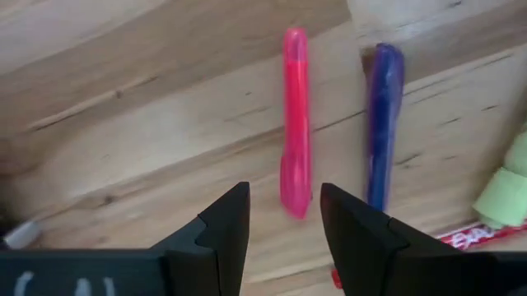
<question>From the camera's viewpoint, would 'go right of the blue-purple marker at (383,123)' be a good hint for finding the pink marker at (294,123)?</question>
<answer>no</answer>
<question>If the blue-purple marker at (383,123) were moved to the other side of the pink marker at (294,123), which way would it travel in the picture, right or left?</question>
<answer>left</answer>
